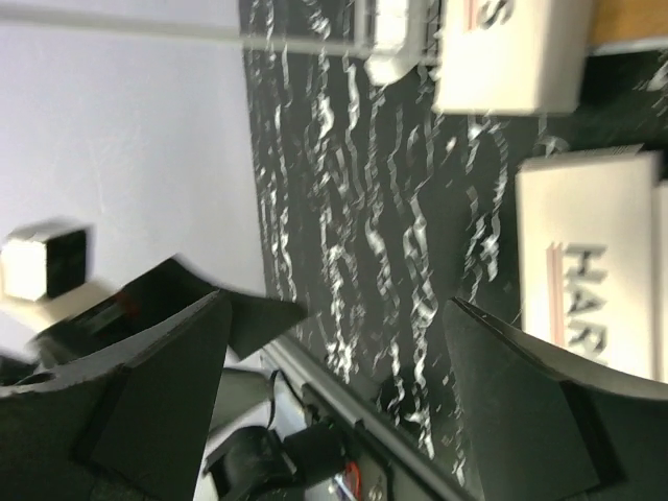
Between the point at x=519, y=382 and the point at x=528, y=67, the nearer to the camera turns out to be the point at x=519, y=382.
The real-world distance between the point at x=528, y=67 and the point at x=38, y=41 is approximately 24 inches.
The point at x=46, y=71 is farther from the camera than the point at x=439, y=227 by 9 inches.
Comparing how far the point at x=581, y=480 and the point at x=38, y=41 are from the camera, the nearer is the point at x=581, y=480.
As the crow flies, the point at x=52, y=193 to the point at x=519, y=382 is 25 inches.
